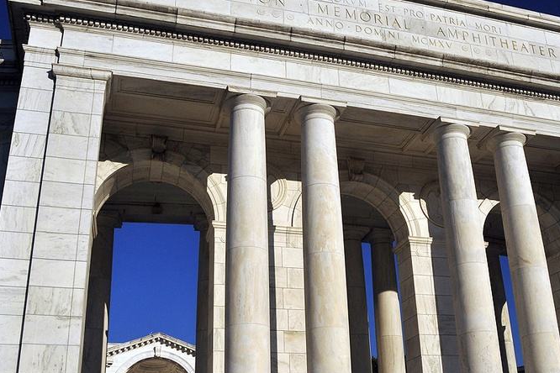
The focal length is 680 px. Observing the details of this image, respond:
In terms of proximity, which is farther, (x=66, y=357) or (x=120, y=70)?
(x=120, y=70)

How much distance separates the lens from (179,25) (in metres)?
20.3

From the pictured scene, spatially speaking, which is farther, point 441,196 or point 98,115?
point 441,196

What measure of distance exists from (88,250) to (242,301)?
407 centimetres

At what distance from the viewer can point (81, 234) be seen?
17.2 meters

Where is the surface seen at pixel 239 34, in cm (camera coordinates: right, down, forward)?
(-123, -462, 2071)

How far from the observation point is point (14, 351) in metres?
15.6

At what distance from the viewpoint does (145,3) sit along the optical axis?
791 inches

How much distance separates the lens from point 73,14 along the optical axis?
1970 centimetres

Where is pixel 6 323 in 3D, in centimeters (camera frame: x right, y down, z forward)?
(-628, 314, 1584)

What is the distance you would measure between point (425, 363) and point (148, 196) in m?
12.8

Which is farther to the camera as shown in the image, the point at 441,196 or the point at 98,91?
the point at 441,196

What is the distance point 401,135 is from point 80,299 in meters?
12.5

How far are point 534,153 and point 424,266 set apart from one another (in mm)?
6065

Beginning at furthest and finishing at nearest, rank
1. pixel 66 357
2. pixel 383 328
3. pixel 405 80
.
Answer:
pixel 383 328 > pixel 405 80 > pixel 66 357

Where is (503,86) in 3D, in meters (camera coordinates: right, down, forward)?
(7.72, -3.45, 23.19)

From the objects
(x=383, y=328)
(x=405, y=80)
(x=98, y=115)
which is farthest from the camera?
(x=383, y=328)

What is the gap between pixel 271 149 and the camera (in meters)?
24.5

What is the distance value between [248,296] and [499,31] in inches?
571

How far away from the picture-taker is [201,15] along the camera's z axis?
20.4 m

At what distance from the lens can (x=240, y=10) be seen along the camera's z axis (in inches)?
869

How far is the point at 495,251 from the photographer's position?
32376 mm

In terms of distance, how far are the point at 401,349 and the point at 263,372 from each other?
10.8 meters
